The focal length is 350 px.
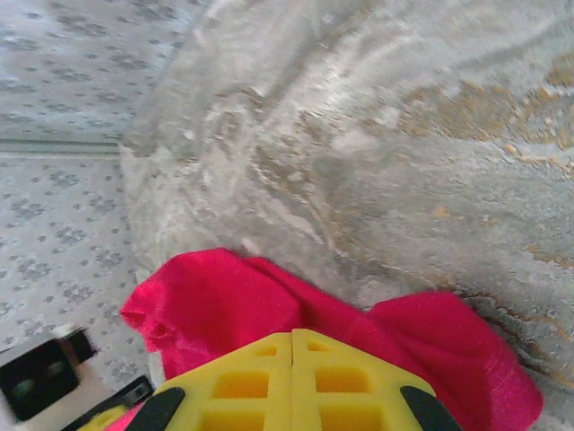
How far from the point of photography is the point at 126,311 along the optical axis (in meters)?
0.384

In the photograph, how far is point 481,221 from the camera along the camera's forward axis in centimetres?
17.3

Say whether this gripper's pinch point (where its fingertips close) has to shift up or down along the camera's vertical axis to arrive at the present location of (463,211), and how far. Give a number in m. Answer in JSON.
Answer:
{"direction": "up", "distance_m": 0.038}

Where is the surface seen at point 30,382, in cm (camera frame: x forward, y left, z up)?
(22.2, 16.4, -10.6)

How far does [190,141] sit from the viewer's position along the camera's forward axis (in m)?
0.431

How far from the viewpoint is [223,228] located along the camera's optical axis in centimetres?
38.2

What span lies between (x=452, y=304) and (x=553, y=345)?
0.141 ft

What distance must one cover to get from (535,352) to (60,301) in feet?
2.466

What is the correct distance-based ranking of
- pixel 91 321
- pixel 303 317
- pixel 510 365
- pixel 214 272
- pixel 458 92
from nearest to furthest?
pixel 510 365 → pixel 458 92 → pixel 303 317 → pixel 214 272 → pixel 91 321

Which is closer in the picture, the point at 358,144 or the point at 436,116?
the point at 436,116

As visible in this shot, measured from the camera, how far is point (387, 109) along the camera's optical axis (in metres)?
0.209

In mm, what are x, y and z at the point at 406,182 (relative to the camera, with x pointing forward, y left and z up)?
(203, -69, 19)

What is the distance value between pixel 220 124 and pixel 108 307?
534 millimetres

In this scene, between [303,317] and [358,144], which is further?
[303,317]

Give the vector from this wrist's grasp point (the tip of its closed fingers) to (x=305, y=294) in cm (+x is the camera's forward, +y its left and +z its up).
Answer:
(18.0, -1.2, -2.5)

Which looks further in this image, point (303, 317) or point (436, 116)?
point (303, 317)

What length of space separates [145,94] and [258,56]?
314 millimetres

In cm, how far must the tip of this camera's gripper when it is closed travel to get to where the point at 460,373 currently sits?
11.2

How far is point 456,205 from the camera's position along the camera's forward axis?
18.2 cm

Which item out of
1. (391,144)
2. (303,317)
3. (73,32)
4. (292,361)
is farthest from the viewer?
(73,32)

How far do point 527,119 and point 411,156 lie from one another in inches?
2.33

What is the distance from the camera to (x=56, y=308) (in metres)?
0.658

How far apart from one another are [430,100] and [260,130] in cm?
16.1

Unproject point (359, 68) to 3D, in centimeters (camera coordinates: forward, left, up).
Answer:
(22.3, -4.5, 9.4)

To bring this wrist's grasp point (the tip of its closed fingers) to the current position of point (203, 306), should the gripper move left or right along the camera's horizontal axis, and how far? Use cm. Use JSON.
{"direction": "left", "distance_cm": 8.7}

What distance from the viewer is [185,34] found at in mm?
415

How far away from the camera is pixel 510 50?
0.156 metres
